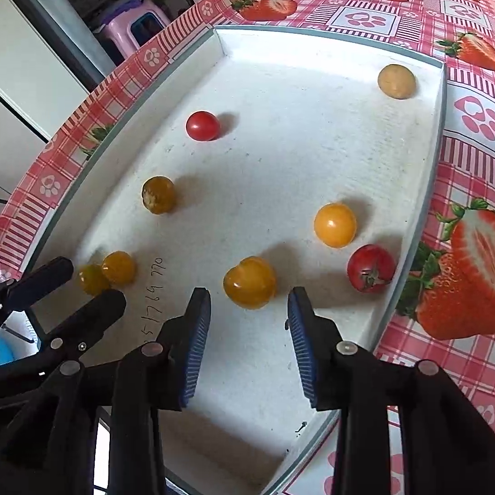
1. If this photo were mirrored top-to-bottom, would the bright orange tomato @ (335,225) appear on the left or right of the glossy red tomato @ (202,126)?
right
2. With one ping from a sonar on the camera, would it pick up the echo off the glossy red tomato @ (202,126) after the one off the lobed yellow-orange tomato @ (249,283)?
yes
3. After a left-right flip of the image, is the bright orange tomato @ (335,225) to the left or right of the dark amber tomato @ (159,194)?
left
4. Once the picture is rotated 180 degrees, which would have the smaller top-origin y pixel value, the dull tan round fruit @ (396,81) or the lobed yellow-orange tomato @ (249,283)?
the lobed yellow-orange tomato
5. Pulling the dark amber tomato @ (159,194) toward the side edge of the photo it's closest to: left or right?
left
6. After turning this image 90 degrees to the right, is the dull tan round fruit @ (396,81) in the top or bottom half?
bottom
